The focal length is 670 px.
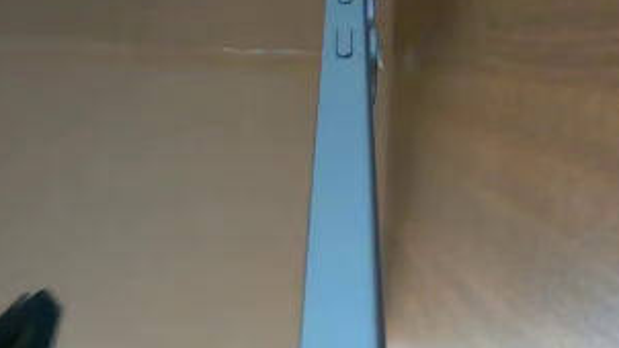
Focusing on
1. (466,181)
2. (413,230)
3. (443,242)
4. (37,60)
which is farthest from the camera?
(37,60)

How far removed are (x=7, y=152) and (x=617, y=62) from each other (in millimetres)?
739

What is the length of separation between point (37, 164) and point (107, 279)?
170 mm

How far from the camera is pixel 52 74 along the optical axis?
837 millimetres

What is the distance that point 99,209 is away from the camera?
867 millimetres

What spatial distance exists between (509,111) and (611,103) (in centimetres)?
13.5

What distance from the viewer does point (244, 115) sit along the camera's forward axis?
855mm

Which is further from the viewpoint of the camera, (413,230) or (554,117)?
(413,230)

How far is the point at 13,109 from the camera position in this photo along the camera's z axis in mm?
842

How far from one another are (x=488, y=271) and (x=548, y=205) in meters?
0.115

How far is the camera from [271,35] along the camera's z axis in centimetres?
84.0

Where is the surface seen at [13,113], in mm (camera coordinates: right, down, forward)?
(-363, -74, 842)

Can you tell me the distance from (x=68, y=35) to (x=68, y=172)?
169 mm

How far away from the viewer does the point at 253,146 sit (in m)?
0.862

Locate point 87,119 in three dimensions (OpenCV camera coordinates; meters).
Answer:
(-0.275, -0.067, 0.848)

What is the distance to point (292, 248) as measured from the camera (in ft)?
2.913

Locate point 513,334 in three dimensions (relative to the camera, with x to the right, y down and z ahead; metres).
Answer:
(0.148, 0.117, 0.471)

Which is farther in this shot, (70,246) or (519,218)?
(70,246)

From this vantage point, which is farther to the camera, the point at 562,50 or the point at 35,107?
the point at 35,107

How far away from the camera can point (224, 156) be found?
862 mm

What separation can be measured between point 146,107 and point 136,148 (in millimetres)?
54

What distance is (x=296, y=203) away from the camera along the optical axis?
87.7 centimetres

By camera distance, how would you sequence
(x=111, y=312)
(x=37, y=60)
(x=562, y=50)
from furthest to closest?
(x=111, y=312) > (x=37, y=60) > (x=562, y=50)
